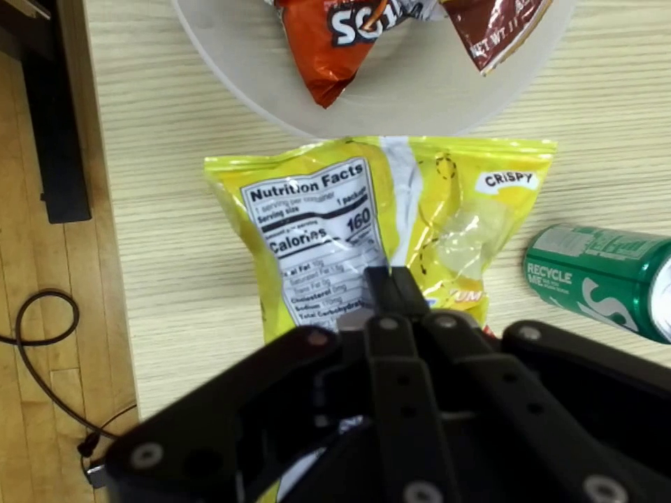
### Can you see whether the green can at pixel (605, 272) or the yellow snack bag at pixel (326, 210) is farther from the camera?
the green can

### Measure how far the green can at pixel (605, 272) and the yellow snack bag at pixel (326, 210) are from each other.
20.9 cm

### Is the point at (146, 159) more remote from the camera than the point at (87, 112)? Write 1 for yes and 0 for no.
0

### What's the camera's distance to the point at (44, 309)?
96.7 cm

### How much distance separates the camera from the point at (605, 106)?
36.3 cm

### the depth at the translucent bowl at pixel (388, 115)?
30.9 cm

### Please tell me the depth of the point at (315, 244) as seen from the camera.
16.5 cm

